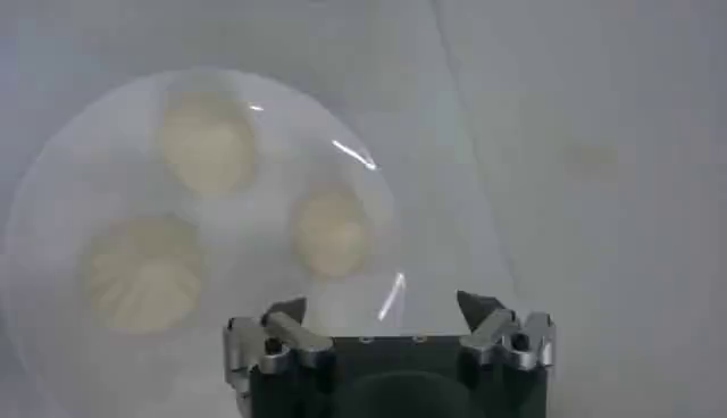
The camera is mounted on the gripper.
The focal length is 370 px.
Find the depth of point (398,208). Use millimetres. Depth: 436 mm.
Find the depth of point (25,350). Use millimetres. Depth: 214 mm.
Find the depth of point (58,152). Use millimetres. Depth: 246 mm.
